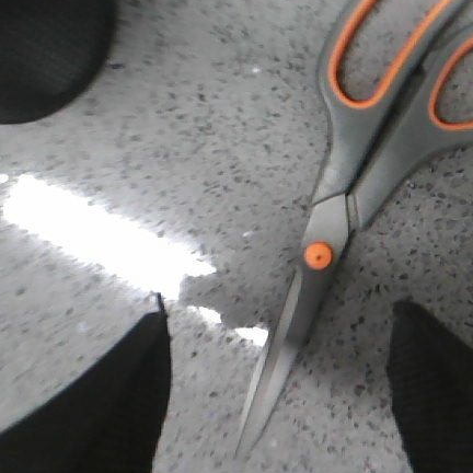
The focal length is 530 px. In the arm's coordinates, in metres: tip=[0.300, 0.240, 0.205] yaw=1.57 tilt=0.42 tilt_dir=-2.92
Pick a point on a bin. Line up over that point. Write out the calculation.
Bin: pixel (18, 38)
Going straight down, the gripper lands at: (307, 298)
Gap right in the picture ≈ -0.085 m
Gap up in the picture ≈ 0.087 m
Picture right, in the arm's axes = (cos(yaw), sin(yaw)) = (cos(1.57), sin(1.57)) = (0.001, 1.000)
Picture up, in the arm's axes = (-sin(yaw), cos(yaw)) = (-1.000, 0.001)
Move = gap right · picture right + gap up · picture up = -0.085 · (0.001, 1.000) + 0.087 · (-1.000, 0.001) = (-0.087, -0.085) m
Target = tip + move = (0.300, 0.240) + (-0.087, -0.085) = (0.213, 0.155) m
Length of the move = √((-0.087)² + (-0.085)²) = 0.122 m
Lined up before the move (within 0.02 m)? 0.122 ≥ 0.02, so no
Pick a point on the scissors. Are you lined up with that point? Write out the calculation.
Scissors: pixel (379, 136)
Going straight down, the gripper lands at: (307, 298)
Gap right in the picture ≈ 0.028 m
Gap up in the picture ≈ 0.058 m
Picture right, in the arm's axes = (cos(yaw), sin(yaw)) = (cos(1.57), sin(1.57)) = (0.001, 1.000)
Picture up, in the arm's axes = (-sin(yaw), cos(yaw)) = (-1.000, 0.001)
Move = gap right · picture right + gap up · picture up = 0.028 · (0.001, 1.000) + 0.058 · (-1.000, 0.001) = (-0.058, 0.028) m
Target = tip + move = (0.300, 0.240) + (-0.058, 0.028) = (0.242, 0.268) m
Length of the move = √((-0.058)² + 0.028²) = 0.064 m
Lined up (within 0.02 m)? 0.064 ≥ 0.02, so no
